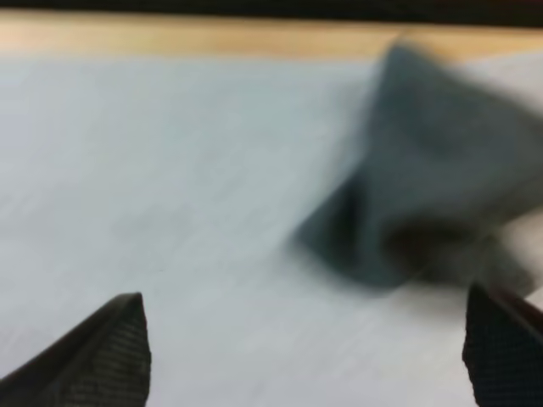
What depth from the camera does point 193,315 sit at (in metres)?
0.383

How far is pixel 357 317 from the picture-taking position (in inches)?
14.42

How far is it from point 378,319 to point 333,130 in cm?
14.9

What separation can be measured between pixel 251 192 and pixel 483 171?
16.7 centimetres

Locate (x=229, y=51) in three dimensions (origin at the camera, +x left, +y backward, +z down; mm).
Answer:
(41, -443, -137)

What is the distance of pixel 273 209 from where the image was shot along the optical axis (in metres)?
0.397

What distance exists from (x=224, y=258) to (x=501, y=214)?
0.643ft

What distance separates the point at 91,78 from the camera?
452 mm

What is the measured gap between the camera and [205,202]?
406 millimetres

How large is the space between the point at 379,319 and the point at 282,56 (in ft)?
0.747

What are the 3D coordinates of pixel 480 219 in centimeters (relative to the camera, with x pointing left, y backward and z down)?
(-13.0, -33.3, 0.5)

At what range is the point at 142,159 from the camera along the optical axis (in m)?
0.423

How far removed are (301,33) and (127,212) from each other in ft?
0.682

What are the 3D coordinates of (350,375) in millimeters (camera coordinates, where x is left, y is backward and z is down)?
(-50, -357, 113)

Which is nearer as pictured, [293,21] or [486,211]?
[486,211]

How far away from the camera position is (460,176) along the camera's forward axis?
13.15 inches

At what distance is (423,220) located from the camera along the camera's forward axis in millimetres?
334

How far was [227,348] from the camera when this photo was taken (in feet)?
1.226

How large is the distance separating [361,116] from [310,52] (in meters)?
0.074
